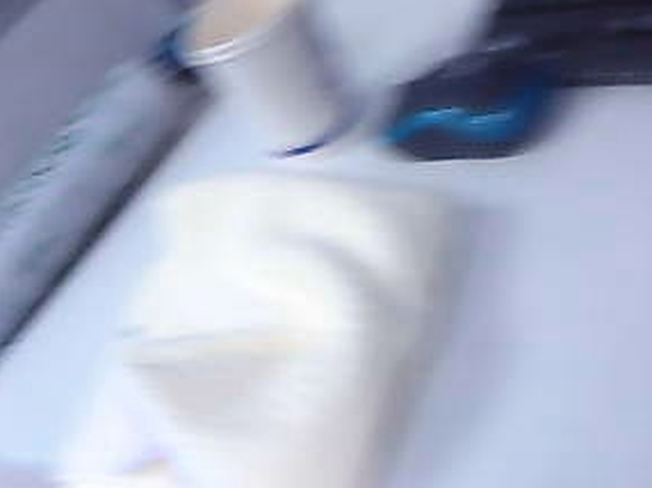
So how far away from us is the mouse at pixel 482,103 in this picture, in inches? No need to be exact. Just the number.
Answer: 20
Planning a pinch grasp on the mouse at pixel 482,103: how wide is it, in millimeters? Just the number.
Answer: 76
